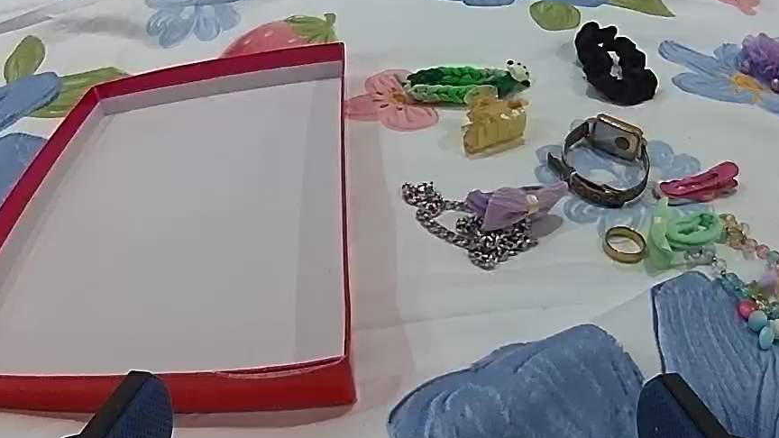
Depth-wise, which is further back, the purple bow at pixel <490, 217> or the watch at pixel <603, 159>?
watch
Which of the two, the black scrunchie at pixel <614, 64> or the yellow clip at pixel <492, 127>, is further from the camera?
black scrunchie
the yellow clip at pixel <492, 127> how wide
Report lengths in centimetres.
4.1
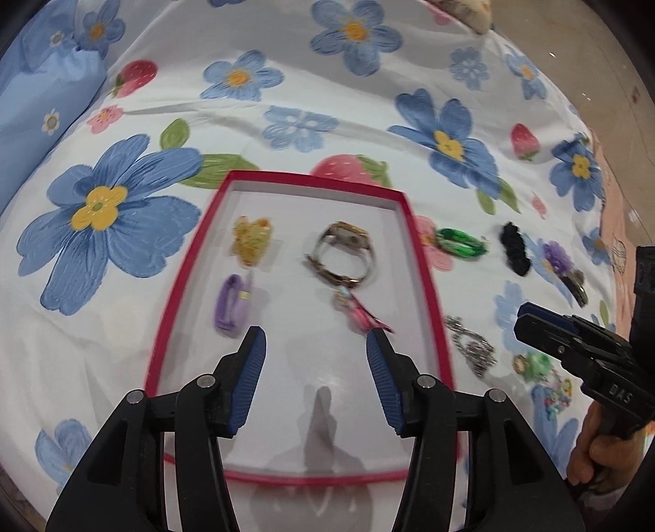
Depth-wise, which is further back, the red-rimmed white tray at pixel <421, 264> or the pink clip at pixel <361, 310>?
red-rimmed white tray
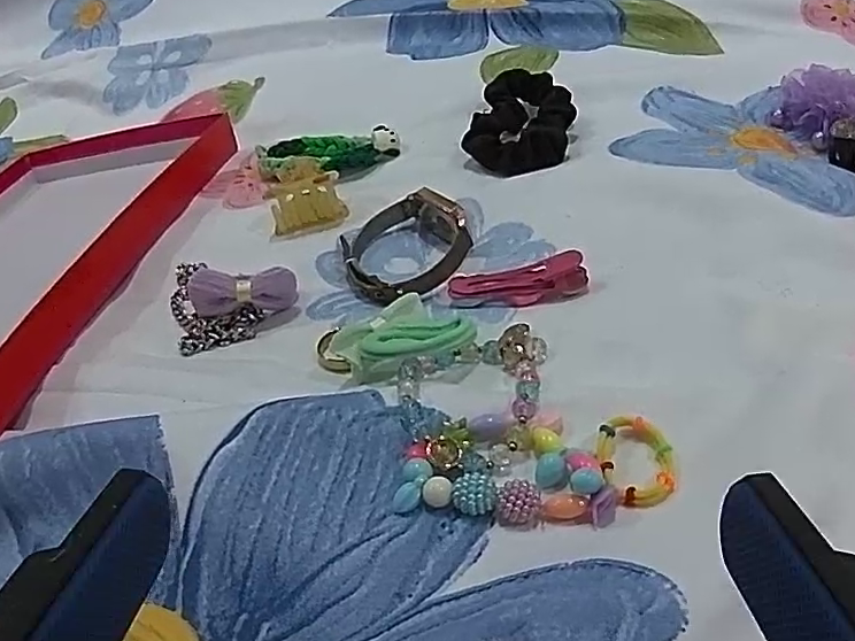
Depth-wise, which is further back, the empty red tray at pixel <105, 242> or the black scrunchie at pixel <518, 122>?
black scrunchie
